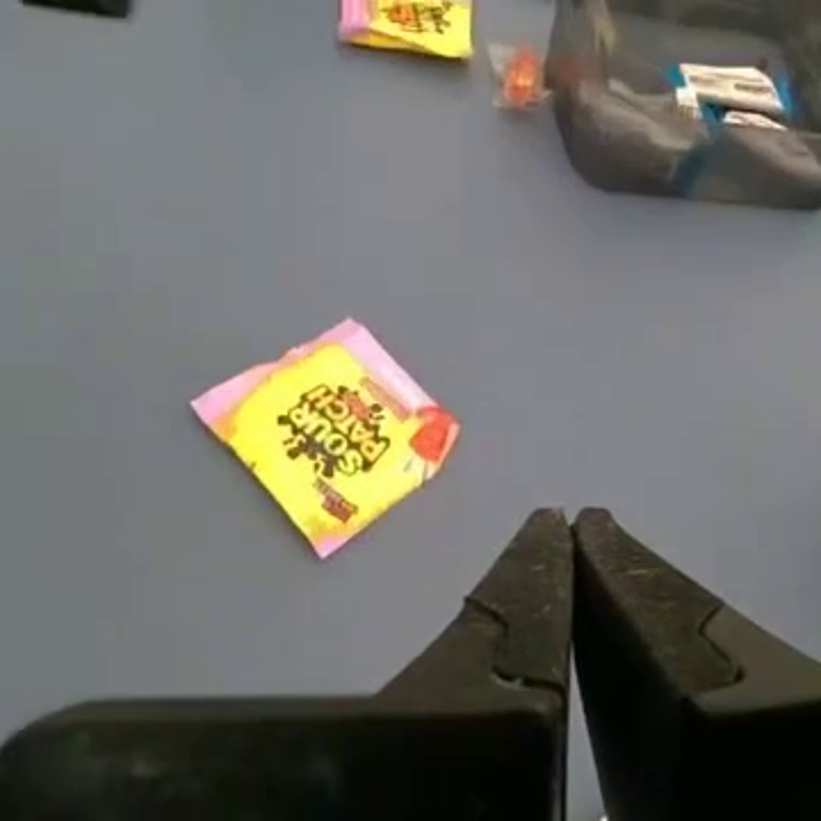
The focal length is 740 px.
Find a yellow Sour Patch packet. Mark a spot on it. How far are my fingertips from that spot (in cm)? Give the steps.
Where the fingertips would meet: pixel (573, 540), depth: about 10.9 cm
Yellow Sour Patch packet: pixel (327, 418), depth: about 28.6 cm
Ahead = object depth - fingertip depth = 28.6 - 10.9 = 17.7 cm
Right of the fingertips: about -7.8 cm
Down from the fingertips: about -1.7 cm
Total distance = sqrt(ahead^2 + right^2 + down^2) = sqrt(17.7^2 + (-7.8)^2 + (-1.7)^2) = 19.4 cm
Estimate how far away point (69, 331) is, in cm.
28.3
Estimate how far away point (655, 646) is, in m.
0.067
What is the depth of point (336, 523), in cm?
26.8
